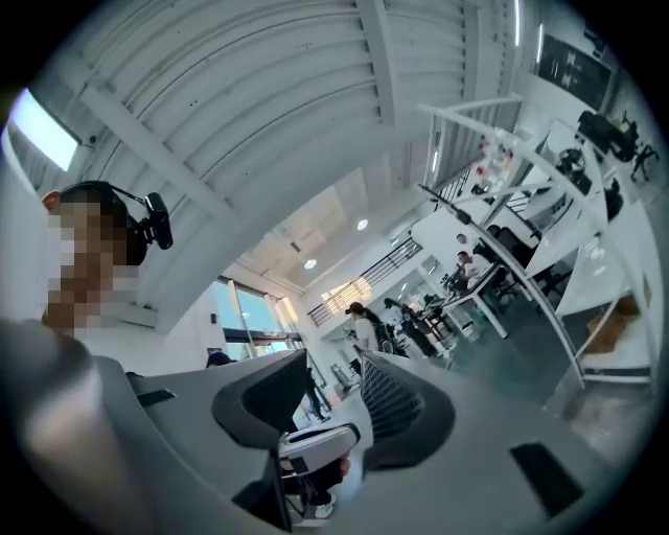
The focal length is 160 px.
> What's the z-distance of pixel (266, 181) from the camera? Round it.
1.3 m
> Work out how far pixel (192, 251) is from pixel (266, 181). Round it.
1.0 m
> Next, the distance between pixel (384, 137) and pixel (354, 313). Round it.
2.1 m
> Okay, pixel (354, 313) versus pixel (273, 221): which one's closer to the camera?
pixel (273, 221)
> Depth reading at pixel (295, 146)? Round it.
1.2 m
